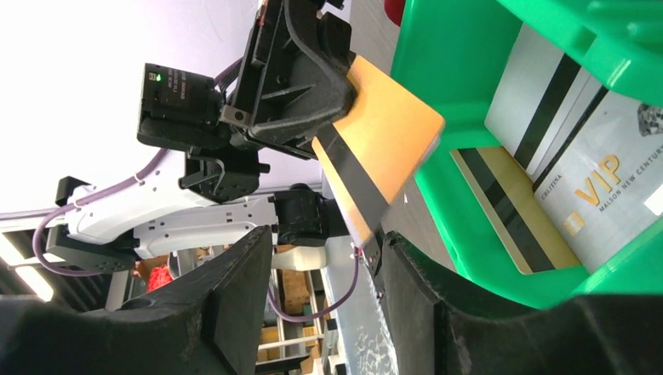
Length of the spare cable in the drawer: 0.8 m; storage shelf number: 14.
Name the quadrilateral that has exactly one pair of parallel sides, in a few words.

A trapezoid (or trapezium)

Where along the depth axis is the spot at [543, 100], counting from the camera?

Depth: 7.5 in.

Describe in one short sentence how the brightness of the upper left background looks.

The upper left background is very bright and nearly white.

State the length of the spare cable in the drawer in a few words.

0.8 m

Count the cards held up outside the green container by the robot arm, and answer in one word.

One

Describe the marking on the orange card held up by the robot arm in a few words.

A broad black stripe

